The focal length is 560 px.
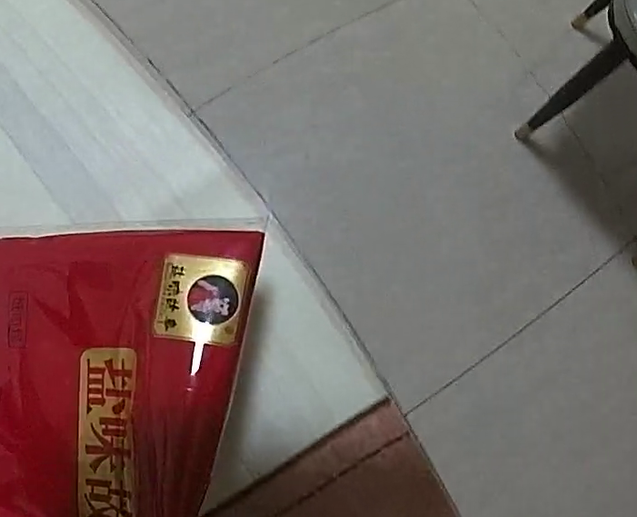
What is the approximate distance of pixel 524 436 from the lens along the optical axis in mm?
868

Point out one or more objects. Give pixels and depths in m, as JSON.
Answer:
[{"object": "red packet", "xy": [123, 387], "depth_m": 0.100}]

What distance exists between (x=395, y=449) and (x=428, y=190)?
31.24 inches

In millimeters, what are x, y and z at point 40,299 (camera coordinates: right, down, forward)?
(-61, 7, 113)

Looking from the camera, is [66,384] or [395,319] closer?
[66,384]

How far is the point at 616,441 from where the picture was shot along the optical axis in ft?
2.949

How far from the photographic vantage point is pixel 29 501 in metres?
0.105

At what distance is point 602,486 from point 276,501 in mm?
970

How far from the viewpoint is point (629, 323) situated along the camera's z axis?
942 mm

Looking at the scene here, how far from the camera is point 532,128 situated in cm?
95.9

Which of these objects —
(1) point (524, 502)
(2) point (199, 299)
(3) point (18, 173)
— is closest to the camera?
(2) point (199, 299)

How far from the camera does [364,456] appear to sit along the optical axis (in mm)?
152

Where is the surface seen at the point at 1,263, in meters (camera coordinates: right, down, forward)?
(-0.074, -0.002, 0.117)

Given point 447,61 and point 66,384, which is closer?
point 66,384

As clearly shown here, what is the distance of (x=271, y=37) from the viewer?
0.923 meters

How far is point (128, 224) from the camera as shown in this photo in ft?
0.494

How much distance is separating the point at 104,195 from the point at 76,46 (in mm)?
54

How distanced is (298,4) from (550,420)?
82.4 cm
